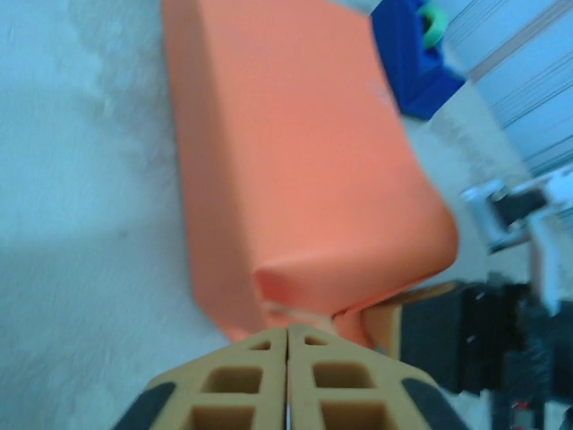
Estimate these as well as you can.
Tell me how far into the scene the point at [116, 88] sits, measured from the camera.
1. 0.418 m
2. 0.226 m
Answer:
2.
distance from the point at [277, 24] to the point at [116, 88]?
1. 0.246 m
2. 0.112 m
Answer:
2.
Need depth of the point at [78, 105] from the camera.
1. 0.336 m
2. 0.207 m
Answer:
2.
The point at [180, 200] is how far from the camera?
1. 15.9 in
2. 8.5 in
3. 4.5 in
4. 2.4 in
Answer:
2.
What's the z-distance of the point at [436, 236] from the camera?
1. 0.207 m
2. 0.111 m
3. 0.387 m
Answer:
1.
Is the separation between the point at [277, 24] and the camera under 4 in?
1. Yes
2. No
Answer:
2.
